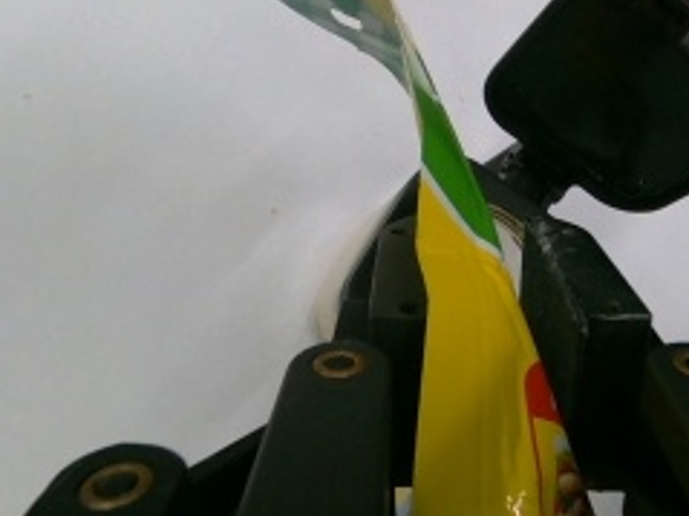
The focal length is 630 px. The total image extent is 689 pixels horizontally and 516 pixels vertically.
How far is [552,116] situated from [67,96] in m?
0.196

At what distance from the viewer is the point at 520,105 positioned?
0.195 metres

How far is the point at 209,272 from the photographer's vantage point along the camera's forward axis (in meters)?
0.269

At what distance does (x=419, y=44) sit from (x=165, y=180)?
0.139 meters

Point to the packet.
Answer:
(462, 390)

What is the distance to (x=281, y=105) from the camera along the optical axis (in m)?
0.288

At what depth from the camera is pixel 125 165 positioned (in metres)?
0.270

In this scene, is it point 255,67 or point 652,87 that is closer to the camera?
point 652,87

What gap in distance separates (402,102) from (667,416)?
0.254 meters

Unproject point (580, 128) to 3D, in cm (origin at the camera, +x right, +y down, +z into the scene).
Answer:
(7.5, -4.1, 19.0)

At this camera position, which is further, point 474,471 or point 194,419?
point 194,419

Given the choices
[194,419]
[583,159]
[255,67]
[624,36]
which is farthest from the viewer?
[255,67]

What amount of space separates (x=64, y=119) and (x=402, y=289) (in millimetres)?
224

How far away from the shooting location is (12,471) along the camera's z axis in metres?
0.242

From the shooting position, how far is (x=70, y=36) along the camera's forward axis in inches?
10.79

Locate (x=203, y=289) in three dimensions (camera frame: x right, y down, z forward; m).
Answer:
(-0.057, 0.013, 0.267)

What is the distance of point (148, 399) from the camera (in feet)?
0.839

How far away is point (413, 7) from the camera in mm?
311
